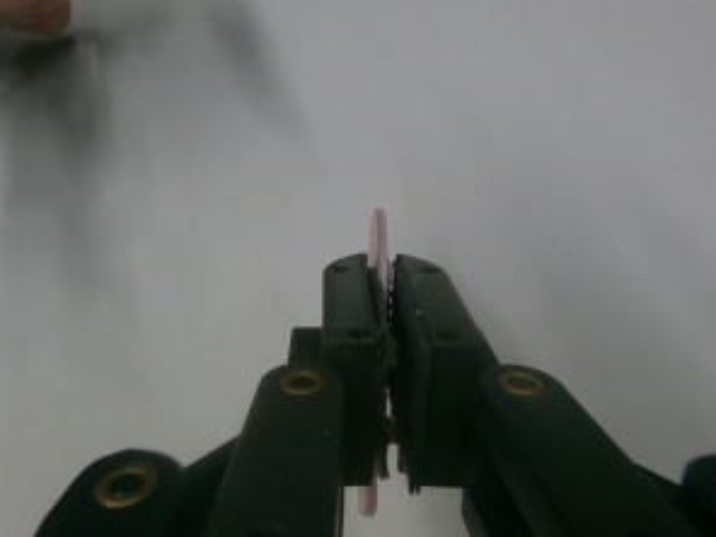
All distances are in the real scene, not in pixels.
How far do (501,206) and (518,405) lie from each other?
0.136m

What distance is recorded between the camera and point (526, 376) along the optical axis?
7.3cm

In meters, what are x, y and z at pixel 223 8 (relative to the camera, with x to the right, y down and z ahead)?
(-0.067, -0.129, 0.257)

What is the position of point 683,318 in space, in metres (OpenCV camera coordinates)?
(0.101, 0.016, 0.169)

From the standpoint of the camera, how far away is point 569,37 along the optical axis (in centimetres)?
22.8

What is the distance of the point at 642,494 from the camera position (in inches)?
2.04

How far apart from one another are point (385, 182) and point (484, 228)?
0.041 metres

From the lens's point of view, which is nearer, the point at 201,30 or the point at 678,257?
the point at 678,257

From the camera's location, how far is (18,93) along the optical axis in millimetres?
244

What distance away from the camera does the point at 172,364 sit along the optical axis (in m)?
0.175

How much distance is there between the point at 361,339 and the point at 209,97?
0.189m

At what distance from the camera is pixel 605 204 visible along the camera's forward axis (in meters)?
0.190

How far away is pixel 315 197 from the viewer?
0.202 metres

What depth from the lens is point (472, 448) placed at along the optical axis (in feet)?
0.247

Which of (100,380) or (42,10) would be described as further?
(42,10)

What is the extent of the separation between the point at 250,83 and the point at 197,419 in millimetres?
147

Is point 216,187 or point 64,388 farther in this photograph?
point 216,187
